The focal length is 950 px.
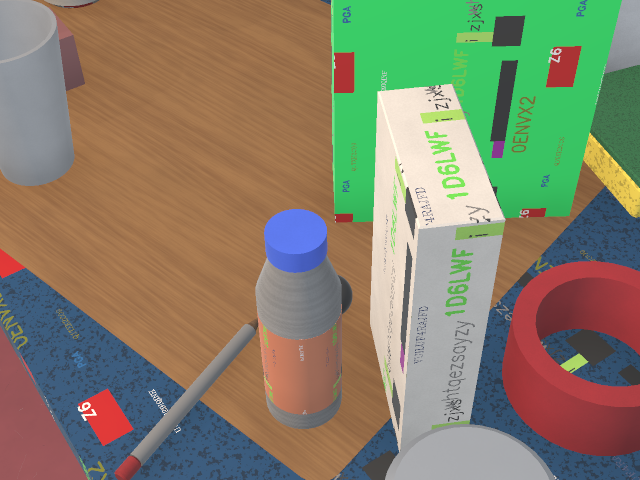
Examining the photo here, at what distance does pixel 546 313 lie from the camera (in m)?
0.56

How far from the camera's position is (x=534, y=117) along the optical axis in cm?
58.7

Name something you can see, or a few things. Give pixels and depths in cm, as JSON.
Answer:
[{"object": "cup", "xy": [32, 96], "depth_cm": 62.2}, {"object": "pen", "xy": [186, 402], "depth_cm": 54.2}]

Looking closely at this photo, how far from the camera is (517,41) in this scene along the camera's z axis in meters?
0.55

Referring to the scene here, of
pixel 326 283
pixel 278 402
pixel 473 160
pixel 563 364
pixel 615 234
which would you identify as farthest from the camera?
pixel 615 234

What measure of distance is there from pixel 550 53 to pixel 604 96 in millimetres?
154

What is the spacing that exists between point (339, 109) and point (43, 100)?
0.20 meters

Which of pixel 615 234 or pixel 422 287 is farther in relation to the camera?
pixel 615 234

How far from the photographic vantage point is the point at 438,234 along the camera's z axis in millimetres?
401

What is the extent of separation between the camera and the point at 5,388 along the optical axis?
1.58 metres

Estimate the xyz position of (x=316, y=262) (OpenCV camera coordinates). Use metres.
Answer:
(-0.002, 0.011, 0.453)

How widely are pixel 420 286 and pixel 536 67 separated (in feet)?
0.66

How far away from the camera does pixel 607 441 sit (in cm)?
51.3

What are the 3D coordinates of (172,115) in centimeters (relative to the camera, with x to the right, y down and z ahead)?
(-11.4, -9.6, 73.4)

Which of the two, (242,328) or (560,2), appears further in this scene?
(242,328)

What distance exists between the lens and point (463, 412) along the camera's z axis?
1.653 ft

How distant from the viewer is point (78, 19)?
827 mm

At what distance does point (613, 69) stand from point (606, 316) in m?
0.24
